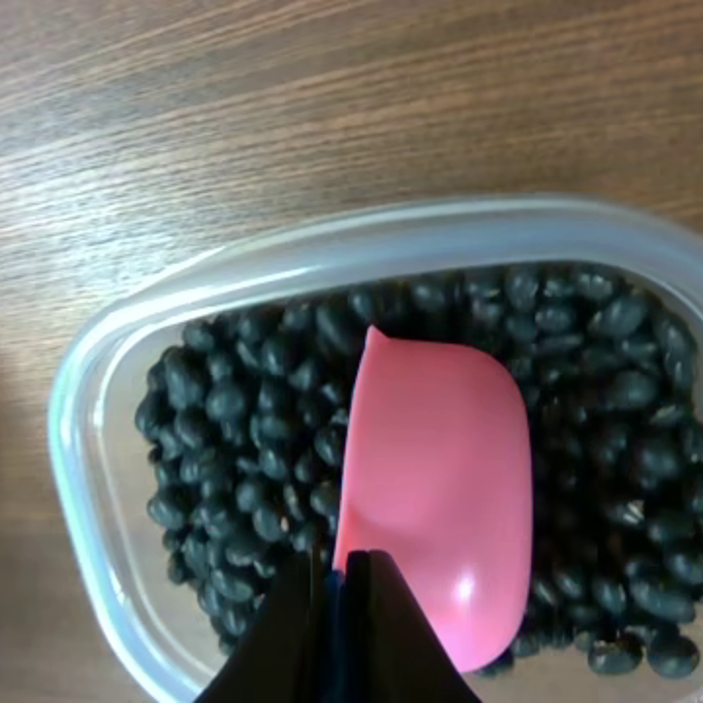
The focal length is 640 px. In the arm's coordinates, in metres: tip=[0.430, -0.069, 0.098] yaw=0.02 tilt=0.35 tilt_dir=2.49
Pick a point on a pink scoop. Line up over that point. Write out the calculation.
Pink scoop: pixel (436, 506)
Spot straight below the gripper: (379, 507)
Gap right in the image ≈ 0.010 m
Gap up in the image ≈ 0.000 m
Image right, in the arm's axes = (cos(yaw), sin(yaw)) = (cos(0.02), sin(0.02)) = (1.000, 0.020)
Image up, in the arm's axes = (-sin(yaw), cos(yaw)) = (-0.020, 1.000)
Move = gap right × image right + gap up × image up = 0.010 × (1.000, 0.020) + 0.000 × (-0.020, 1.000) = (0.010, 0.000) m
Goal = tip + move = (0.430, -0.069) + (0.010, 0.000) = (0.440, -0.069) m
Length of the move = √(0.010² + 0.000²) = 0.010 m
Lined up already (within 0.02 m)? 0.010 < 0.02, so yes
